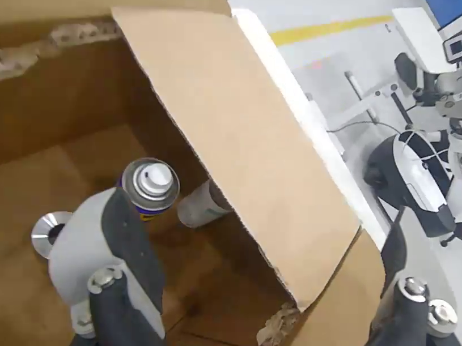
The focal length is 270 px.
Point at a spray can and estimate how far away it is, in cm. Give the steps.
Position in the image: (151, 182)
Edge pixels: (136, 160), (167, 209)
Span in pixels = sqrt((167 - 136)^2 + (209 - 160)^2) = 58 px
Physical span ≈ 4.4 cm
Depth = focal length * physical span / span in pixels = 270 * 4.4 / 58 = 20.5 cm
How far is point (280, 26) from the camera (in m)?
1.918
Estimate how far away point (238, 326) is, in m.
0.215
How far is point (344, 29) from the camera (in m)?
2.603
